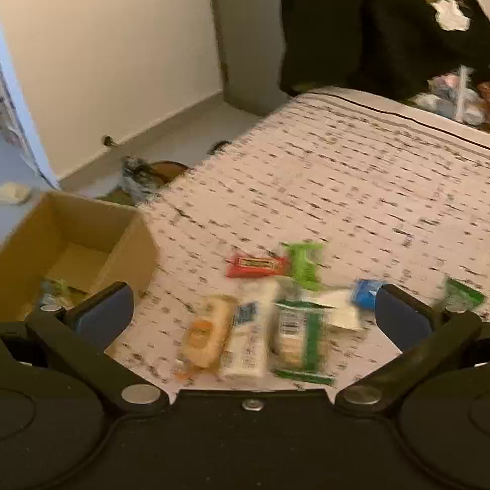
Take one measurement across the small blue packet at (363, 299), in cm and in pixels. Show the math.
Physical span ≈ 3.3 cm
Edge pixels: (359, 310), (372, 279)
Apparent span = √((372 - 359)² + (310 - 279)²) = 34 px
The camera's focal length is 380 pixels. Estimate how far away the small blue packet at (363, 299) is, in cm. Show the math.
Depth = focal length · physical span / apparent span = 380 · 3.3 / 34 = 36.9 cm
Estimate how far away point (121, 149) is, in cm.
145.6
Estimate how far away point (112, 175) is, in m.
1.41
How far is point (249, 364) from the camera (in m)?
0.31
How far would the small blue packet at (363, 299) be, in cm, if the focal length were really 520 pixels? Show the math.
Depth = focal length · physical span / apparent span = 520 · 3.3 / 34 = 50.5 cm
